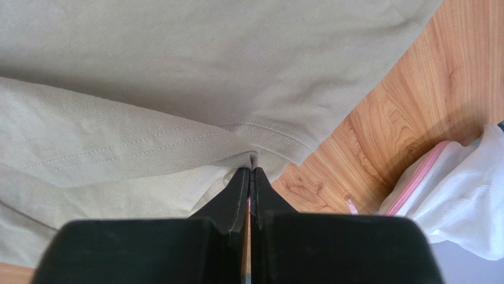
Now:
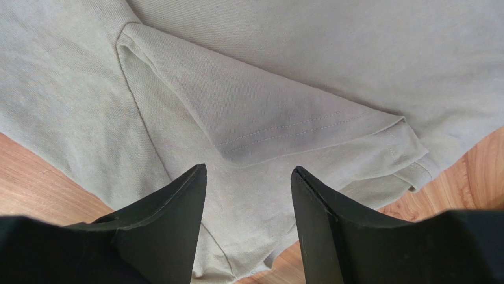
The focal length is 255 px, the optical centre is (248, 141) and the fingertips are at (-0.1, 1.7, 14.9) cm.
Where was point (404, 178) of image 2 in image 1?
[282, 154]
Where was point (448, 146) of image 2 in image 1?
[321, 117]
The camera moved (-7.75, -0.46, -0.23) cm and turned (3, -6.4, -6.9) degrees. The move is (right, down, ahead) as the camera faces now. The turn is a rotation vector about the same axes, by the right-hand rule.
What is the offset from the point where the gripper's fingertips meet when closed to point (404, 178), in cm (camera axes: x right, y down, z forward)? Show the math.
Same point in image 1: (282, 154)
Lens distortion: small
Without the rotation = (282, 154) rotated by (-3, 6.4, 6.9) degrees = (309, 174)
Shift in x = 309 - 404 = -95 px
Pixels from centre = 309 - 248 = 61 px
Depth = (focal length · move right - pixels from centre · move ahead) / shift = (255 · (-7.75) - 61 · (-0.23)) / (-95) = (-1976.25 - (-14.03)) / (-95) = -1962.22 / (-95) = 20.7 cm
Right of the camera = (x - centre x) · depth / focal length = (404 - 248) · 20.7 / 255 = 12.7 cm
Down from the camera = (y - centre y) · depth / focal length = (178 - 141) · 20.7 / 255 = 3.0 cm
From the fingertips = (right, down, depth) - fingertips = (12.7, 3.0, 20.7) - (-0.1, 1.7, 14.9) = (12.8, 1.3, 5.8) cm
Between the fingers? no
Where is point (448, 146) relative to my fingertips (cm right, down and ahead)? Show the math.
Same point in image 1: (321, 117)
Lens distortion: small
Without the rotation = (321, 117) rotated by (-3, 6.4, 6.9) degrees = (354, 141)
Shift in x = 354 - 448 = -94 px
Pixels from centre = 354 - 248 = 106 px
Depth = (focal length · move right - pixels from centre · move ahead) / shift = (255 · (-7.75) - 106 · (-0.23)) / (-94) = (-1976.25 - (-24.38)) / (-94) = -1951.87 / (-94) = 20.8 cm
Right of the camera ≈ 16.5 cm
Down from the camera ≈ 0.4 cm
From the fingertips = (right, down, depth) - fingertips = (16.5, 0.4, 20.8) - (-0.1, 1.7, 14.9) = (16.6, -1.3, 5.9) cm
Between the fingers? no
